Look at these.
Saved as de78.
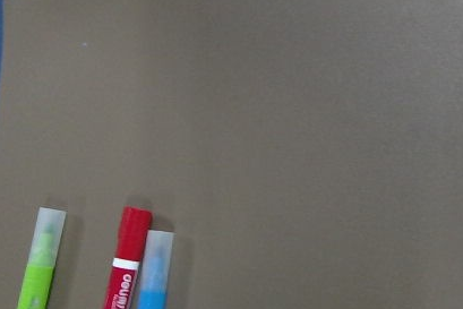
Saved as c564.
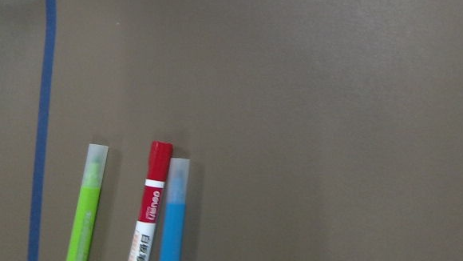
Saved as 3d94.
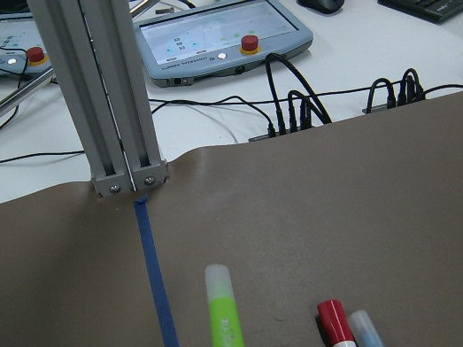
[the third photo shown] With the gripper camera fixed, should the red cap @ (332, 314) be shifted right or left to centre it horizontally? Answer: Left
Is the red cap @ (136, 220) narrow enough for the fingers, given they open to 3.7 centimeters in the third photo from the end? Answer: Yes
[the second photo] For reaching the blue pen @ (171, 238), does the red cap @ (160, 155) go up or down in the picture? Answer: Down
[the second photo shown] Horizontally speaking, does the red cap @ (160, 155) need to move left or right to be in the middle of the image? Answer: Right
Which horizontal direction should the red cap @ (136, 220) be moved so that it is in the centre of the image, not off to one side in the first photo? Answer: Right
